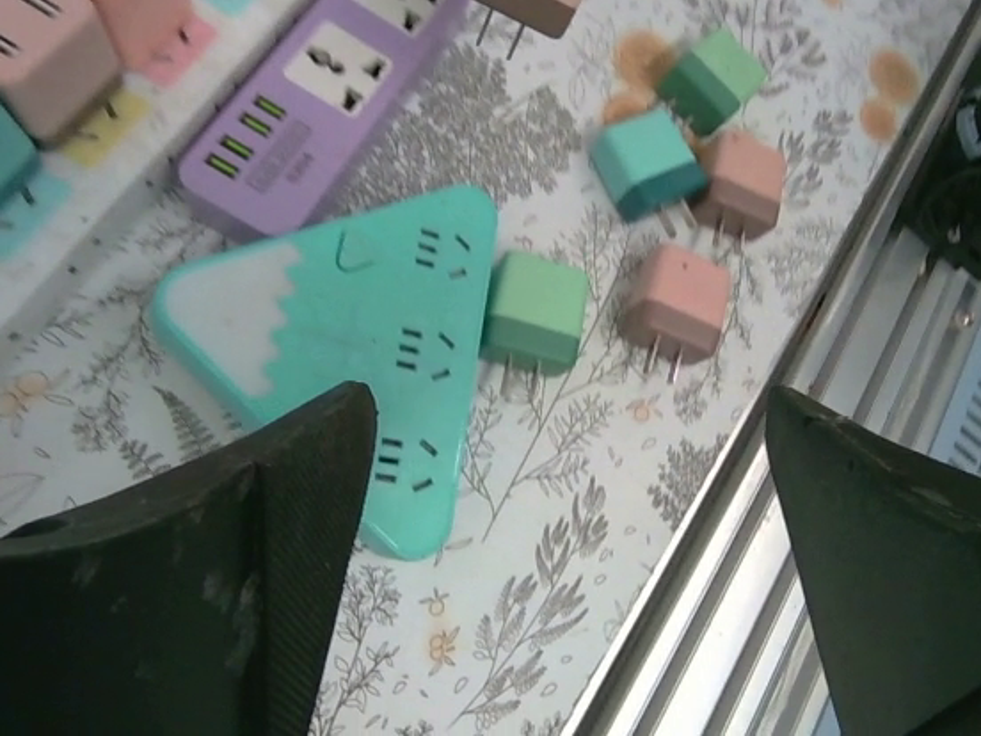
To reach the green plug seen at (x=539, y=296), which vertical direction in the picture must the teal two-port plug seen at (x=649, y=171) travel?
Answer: down
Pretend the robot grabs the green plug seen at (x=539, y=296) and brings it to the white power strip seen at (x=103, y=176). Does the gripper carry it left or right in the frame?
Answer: left
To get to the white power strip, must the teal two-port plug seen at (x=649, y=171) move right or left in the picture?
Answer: left
